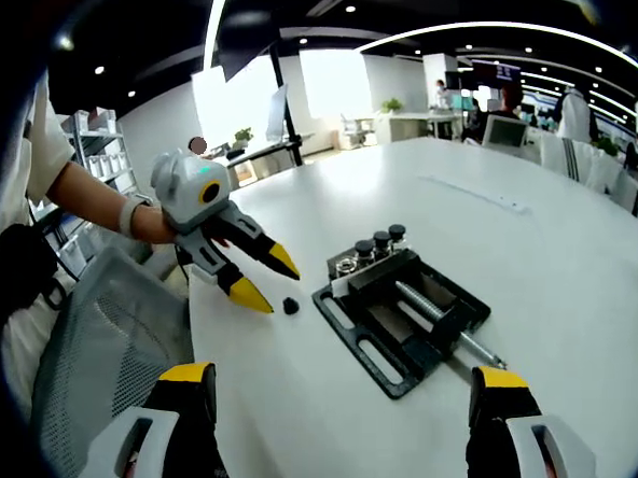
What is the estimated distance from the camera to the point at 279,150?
1011 mm

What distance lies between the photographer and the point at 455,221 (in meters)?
0.345

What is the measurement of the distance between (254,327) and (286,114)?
0.916 m

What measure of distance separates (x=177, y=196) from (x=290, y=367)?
199 mm

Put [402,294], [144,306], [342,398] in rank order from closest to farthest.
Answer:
[342,398], [402,294], [144,306]

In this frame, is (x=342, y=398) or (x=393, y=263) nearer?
(x=342, y=398)

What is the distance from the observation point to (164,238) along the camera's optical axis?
0.233 meters

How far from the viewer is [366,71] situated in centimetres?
432.1

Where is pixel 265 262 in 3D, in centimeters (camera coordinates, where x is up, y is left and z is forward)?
(-2.7, 6.4, 26.9)

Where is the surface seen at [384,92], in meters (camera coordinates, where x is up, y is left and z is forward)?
(3.726, -1.513, 4.690)

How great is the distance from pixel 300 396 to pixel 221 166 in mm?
234

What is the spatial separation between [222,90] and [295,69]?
1.586 meters

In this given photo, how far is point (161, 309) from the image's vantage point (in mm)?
277

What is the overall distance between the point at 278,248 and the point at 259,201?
37.2cm

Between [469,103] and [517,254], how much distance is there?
4.346m

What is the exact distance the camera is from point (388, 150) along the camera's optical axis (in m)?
0.881

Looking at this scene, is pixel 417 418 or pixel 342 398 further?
pixel 342 398

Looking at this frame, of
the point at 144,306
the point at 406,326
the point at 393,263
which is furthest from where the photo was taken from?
the point at 144,306

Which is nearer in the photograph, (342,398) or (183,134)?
(342,398)

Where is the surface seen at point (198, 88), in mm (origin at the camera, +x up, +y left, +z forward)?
(2862, 2291, 3166)

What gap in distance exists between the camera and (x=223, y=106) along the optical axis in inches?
138.93

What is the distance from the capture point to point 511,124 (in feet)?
4.288

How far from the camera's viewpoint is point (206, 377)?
78mm
